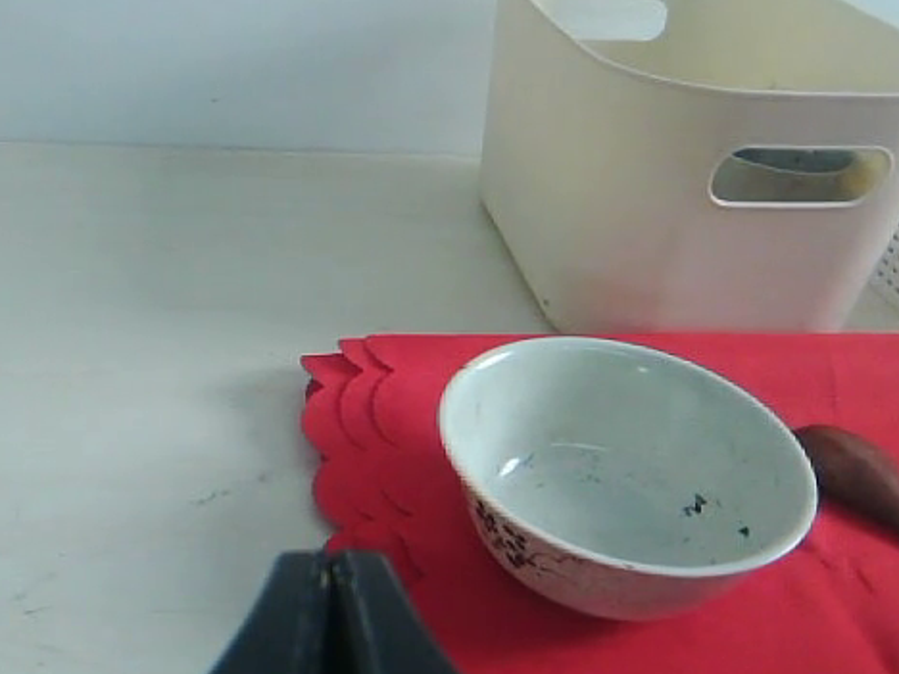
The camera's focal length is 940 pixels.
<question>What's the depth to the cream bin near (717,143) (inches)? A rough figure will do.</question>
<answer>15 in, roughly.</answer>
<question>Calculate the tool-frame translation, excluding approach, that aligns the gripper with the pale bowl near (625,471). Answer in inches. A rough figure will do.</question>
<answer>Shift 4 in right and 4 in down.</answer>
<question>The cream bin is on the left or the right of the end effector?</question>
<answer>That's right.</answer>
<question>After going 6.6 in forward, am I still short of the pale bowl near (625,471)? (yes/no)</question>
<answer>Yes.</answer>
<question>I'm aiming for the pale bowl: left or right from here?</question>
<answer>The pale bowl? right.</answer>
